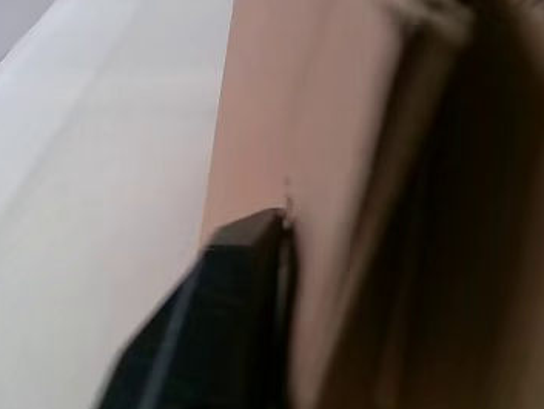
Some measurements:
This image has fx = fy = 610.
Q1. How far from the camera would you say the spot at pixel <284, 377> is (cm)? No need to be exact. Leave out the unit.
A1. 7

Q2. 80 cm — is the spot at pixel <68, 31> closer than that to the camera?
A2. yes

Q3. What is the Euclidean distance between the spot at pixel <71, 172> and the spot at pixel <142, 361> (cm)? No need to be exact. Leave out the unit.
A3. 21

